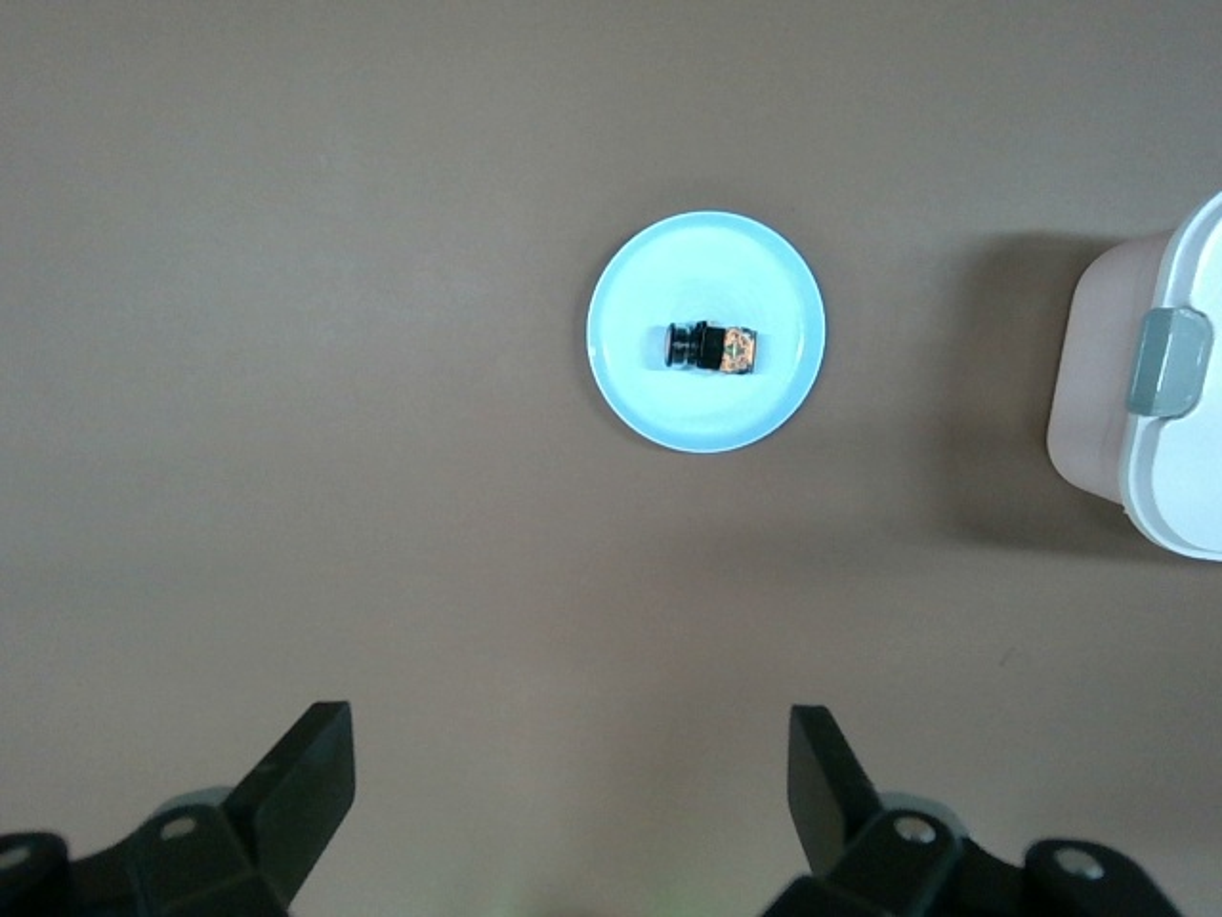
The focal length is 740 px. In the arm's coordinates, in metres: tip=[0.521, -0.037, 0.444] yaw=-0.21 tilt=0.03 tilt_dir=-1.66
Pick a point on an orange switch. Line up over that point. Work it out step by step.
Orange switch: pixel (713, 348)
Going straight down, the gripper lands at: (603, 475)
Error right in the picture ≈ 0.086 m
Error up in the picture ≈ 0.101 m
Picture right, in the arm's axes = (cos(yaw), sin(yaw)) = (cos(-0.21), sin(-0.21)) = (0.978, -0.208)
Picture up, in the arm's axes = (-sin(yaw), cos(yaw)) = (0.208, 0.978)
Move = error right × picture right + error up × picture up = 0.086 × (0.978, -0.208) + 0.101 × (0.208, 0.978) = (0.105, 0.081) m
New position = tip + move = (0.521, -0.037) + (0.105, 0.081) = (0.626, 0.044) m
Length of the move = √(0.105² + 0.081²) = 0.133 m
Lined up already (within 0.02 m)? 0.133 ≥ 0.02, so no
